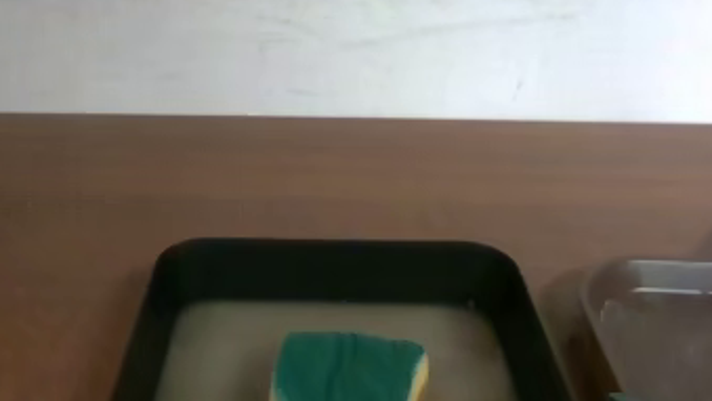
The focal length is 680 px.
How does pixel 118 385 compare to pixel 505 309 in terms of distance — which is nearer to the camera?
pixel 118 385

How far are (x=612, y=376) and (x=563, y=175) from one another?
0.23 m

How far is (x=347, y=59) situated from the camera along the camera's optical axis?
59.8 centimetres

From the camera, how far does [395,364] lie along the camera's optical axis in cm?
30.6

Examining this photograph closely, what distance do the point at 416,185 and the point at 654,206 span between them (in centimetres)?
16.2

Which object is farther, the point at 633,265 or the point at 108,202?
the point at 108,202

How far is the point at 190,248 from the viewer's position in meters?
0.38

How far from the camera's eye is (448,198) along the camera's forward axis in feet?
1.66

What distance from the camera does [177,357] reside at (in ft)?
1.12

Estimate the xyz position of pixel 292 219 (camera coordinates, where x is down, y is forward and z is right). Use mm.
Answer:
(13, 470, -45)

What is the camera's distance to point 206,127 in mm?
600

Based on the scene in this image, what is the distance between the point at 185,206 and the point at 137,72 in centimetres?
18.5

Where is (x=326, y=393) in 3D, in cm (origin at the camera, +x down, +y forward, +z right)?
(8.1, 28.9, -1.3)

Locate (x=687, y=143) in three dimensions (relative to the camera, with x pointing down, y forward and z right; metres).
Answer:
(-0.046, 0.596, 0.267)

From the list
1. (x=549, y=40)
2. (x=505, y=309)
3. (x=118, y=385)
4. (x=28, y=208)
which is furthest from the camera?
(x=549, y=40)

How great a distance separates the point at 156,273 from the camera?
35.6 centimetres

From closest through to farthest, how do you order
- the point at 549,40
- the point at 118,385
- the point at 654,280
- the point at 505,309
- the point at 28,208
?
the point at 118,385 < the point at 505,309 < the point at 654,280 < the point at 28,208 < the point at 549,40

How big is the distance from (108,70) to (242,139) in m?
0.14

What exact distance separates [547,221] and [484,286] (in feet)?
0.39

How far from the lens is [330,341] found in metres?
0.32

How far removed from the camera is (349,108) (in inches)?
24.50

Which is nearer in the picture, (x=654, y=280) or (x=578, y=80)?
(x=654, y=280)

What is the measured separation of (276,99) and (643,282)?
13.36 inches
